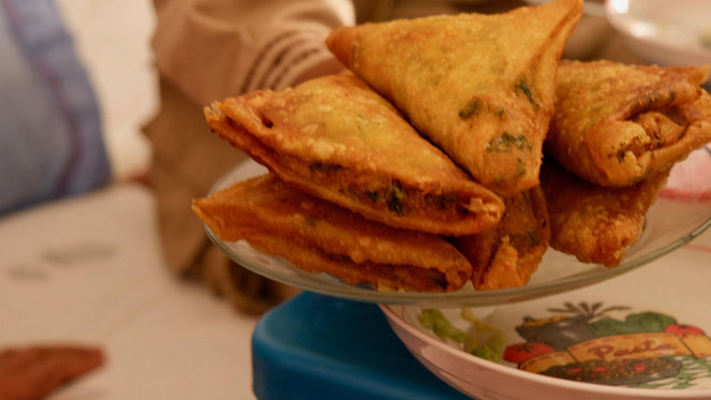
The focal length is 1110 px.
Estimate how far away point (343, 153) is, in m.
0.37
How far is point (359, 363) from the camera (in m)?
0.42
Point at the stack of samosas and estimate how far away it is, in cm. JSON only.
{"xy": [459, 150], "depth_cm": 38.6}
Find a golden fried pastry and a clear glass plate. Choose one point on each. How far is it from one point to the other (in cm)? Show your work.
Golden fried pastry: at (355, 156), depth: about 37.3 cm
Clear glass plate: at (553, 272), depth: about 39.7 cm
Gap across the image: about 8.1 cm
Depth gap = 39.7 - 37.3 = 2.4 cm
Distance = sqrt(gap across the image^2 + depth gap^2) = sqrt(8.1^2 + 2.4^2) = 8.4 cm
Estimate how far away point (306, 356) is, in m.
0.42
